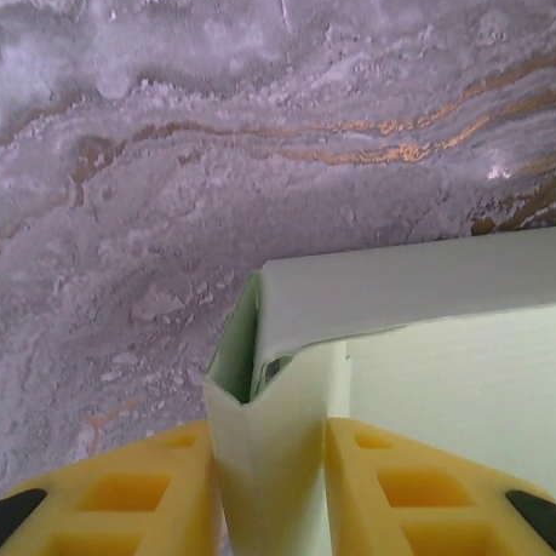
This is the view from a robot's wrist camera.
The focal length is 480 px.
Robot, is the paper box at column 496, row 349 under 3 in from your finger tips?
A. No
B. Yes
B

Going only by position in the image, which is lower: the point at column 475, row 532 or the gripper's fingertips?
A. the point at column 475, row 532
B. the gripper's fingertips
A

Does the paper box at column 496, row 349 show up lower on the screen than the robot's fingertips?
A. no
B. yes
A

